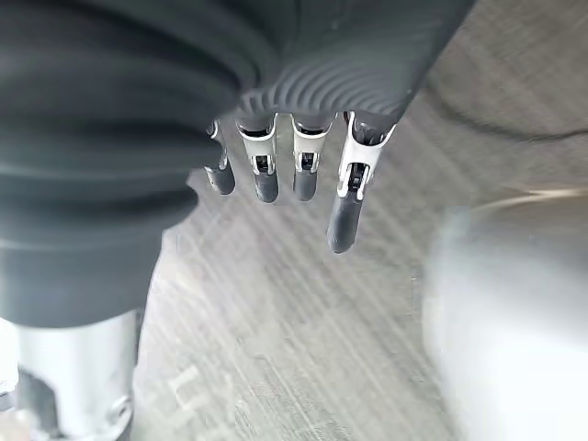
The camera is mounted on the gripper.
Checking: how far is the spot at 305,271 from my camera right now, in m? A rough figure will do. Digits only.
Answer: 0.77
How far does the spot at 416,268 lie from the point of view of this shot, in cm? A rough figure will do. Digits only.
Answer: 62
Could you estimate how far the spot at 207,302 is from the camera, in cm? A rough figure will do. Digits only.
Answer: 103
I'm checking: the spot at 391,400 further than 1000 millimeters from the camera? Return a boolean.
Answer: False
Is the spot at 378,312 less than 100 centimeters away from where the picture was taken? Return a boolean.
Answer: True
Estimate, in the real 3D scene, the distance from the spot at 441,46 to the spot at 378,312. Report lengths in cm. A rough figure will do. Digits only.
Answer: 68
